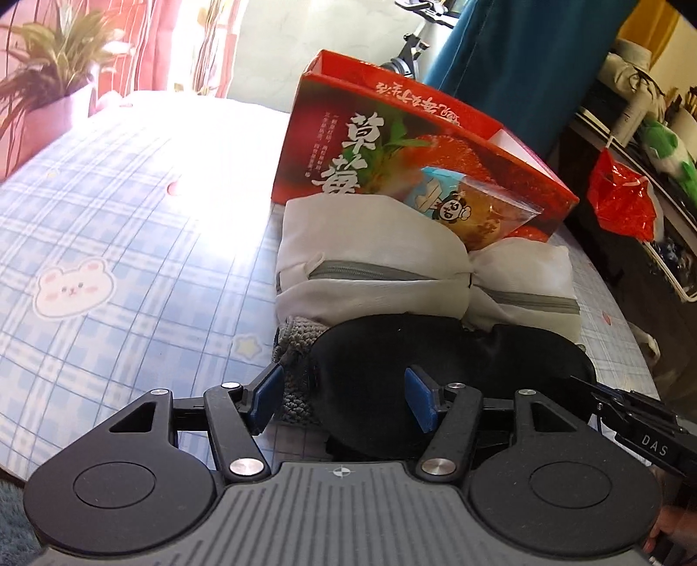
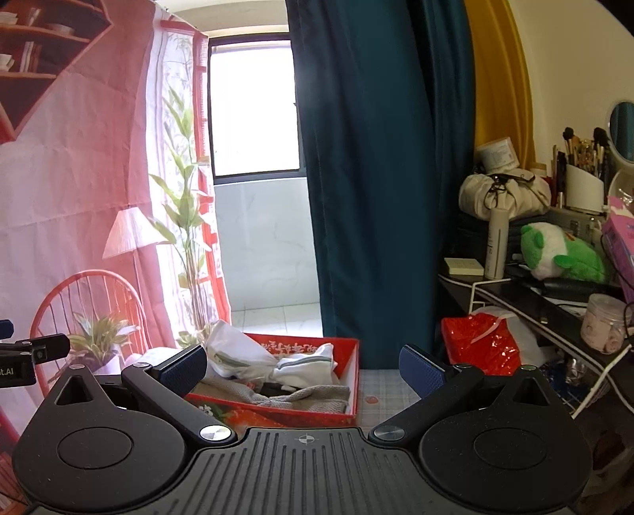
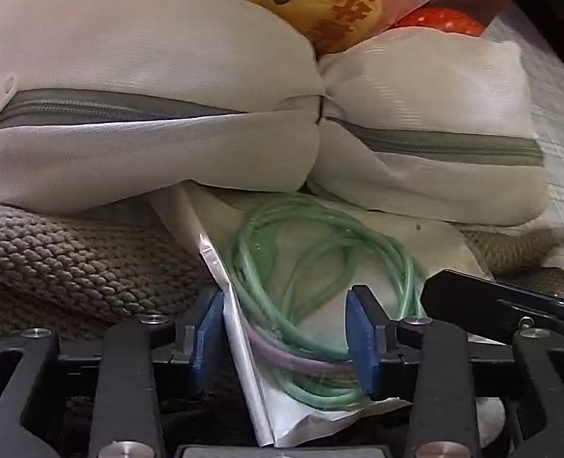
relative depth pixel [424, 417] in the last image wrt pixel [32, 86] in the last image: -81 millimeters
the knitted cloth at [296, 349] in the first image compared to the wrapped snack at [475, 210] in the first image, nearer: The knitted cloth
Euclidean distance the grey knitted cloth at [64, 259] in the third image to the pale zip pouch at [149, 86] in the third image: 61 millimeters
